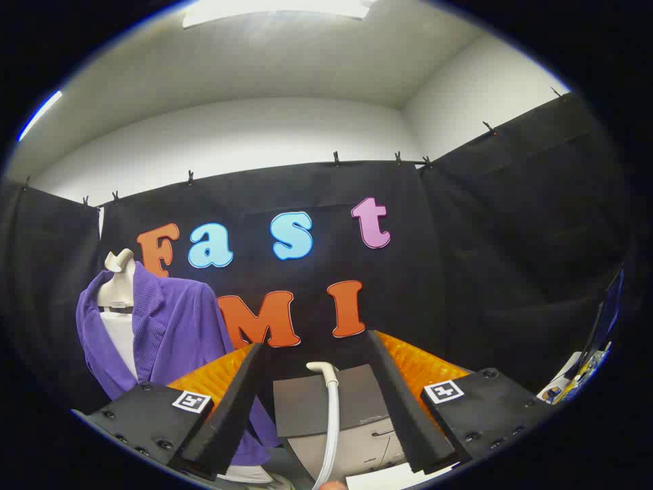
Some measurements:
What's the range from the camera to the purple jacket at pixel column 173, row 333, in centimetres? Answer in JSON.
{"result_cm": 30.4}
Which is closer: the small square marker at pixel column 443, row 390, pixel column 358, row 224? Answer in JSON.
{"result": "small square marker at pixel column 443, row 390"}
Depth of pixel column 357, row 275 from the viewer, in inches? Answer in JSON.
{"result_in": 43.2}
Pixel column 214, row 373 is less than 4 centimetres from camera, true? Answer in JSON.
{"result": false}
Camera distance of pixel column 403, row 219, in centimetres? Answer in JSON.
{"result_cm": 122.7}
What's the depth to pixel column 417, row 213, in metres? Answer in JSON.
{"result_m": 1.258}
